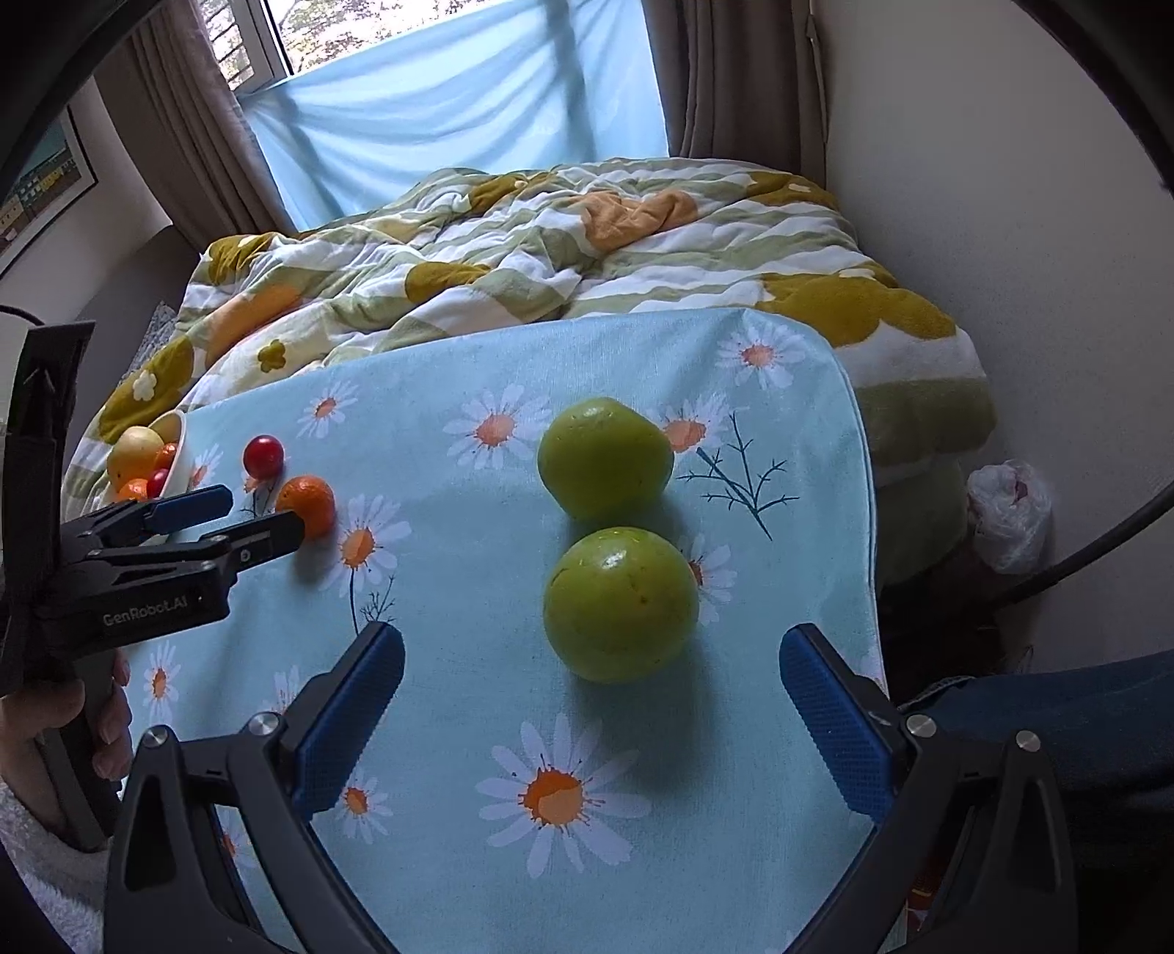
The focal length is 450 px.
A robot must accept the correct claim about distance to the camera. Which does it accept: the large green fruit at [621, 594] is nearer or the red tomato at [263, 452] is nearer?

The large green fruit is nearer.

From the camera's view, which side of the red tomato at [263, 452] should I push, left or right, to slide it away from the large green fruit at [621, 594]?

Right.

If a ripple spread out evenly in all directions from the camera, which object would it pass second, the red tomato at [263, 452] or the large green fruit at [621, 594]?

The red tomato.

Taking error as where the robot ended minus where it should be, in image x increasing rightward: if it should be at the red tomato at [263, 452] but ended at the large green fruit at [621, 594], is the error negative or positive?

Positive.

